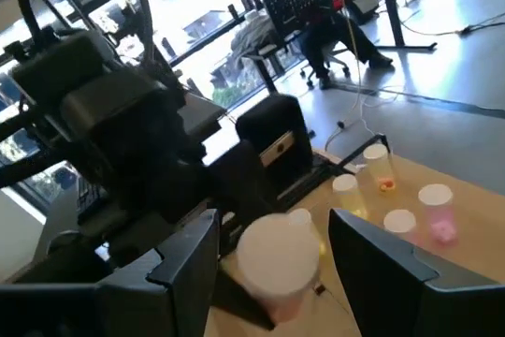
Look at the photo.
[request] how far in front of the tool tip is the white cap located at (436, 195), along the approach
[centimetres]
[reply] 15.0cm
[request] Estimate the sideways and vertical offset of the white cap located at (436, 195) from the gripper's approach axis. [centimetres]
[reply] Right by 15.6cm / down by 6.2cm
